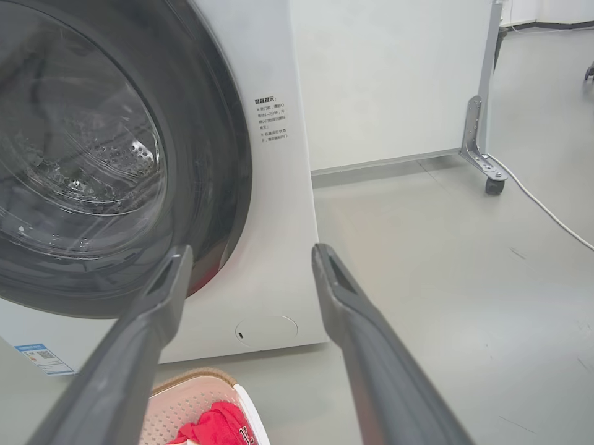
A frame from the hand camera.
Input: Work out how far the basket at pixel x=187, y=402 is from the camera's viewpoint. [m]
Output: 0.425 meters.
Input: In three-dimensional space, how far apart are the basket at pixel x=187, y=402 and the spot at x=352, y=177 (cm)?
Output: 96.4 centimeters.
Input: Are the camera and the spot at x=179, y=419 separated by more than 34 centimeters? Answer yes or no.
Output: Yes.
